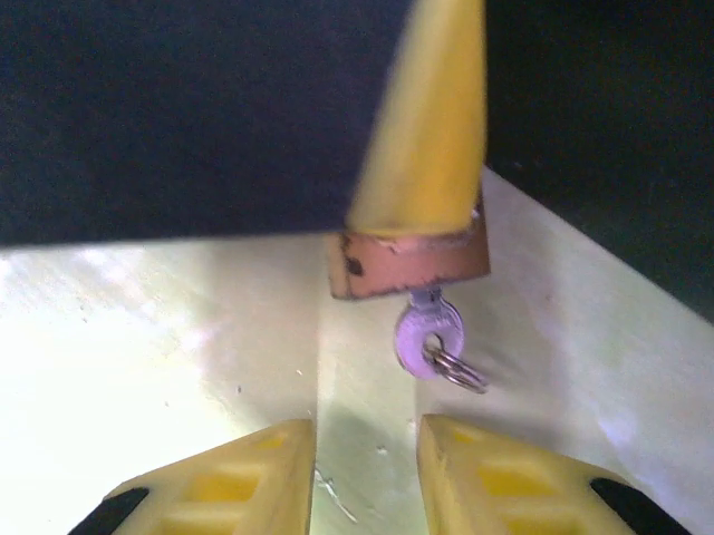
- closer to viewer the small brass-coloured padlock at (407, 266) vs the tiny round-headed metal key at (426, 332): the small brass-coloured padlock
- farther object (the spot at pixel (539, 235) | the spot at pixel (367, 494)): the spot at pixel (539, 235)
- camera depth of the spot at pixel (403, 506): 9.1cm
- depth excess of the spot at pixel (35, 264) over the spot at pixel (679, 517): 4.1cm
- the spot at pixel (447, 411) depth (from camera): 9.8cm
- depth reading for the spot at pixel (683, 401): 9.4cm
